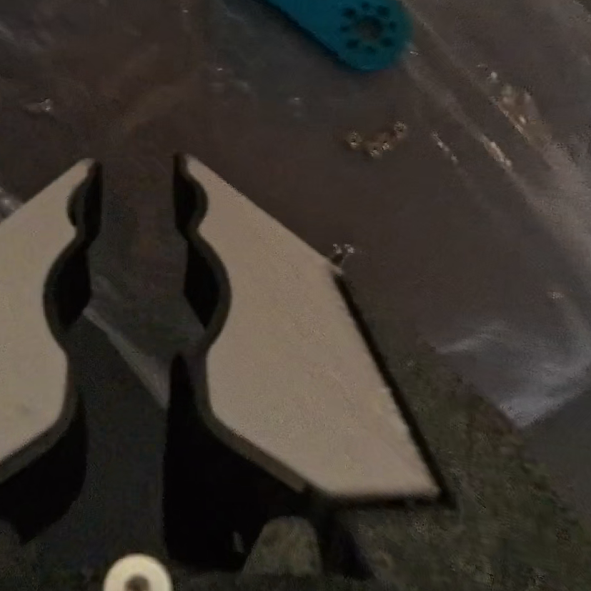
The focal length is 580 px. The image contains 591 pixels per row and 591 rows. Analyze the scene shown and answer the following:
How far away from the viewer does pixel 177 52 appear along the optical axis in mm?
162

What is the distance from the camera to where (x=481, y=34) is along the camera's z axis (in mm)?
187

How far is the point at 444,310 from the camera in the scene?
0.182m

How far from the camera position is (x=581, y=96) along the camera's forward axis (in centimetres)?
19.4

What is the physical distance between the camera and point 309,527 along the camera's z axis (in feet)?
0.216

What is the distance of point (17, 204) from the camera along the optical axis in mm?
149

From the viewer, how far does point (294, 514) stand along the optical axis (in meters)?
0.070

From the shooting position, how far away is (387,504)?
2.79 inches
